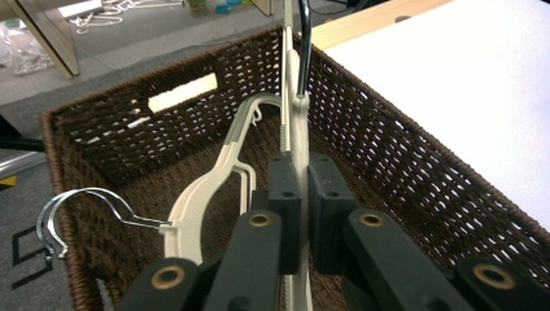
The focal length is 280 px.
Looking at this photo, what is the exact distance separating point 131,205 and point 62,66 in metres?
1.500

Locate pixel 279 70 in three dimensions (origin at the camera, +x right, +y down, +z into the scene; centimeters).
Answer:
(0.5, -10.9, 36.2)

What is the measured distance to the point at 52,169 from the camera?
8.38 inches

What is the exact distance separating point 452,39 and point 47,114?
58.3cm

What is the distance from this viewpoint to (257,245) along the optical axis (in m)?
0.063

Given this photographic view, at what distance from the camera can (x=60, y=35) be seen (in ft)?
4.976

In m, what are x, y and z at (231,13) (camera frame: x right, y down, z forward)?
(-0.273, -0.888, 1.750)

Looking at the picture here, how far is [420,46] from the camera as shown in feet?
1.564

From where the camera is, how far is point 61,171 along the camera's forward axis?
0.217m

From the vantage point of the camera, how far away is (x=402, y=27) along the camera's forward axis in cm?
50.8

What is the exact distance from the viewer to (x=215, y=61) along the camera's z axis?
0.999 ft

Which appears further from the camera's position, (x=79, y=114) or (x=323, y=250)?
(x=79, y=114)

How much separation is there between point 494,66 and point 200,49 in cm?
142.0

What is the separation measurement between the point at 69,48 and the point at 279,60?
1.738 m

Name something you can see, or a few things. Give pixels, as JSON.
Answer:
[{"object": "bright chrome hook", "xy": [52, 223]}]

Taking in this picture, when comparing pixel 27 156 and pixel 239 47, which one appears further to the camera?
pixel 27 156

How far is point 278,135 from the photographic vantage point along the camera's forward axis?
1.211 feet

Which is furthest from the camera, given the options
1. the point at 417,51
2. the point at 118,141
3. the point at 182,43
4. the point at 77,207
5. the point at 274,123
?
the point at 182,43
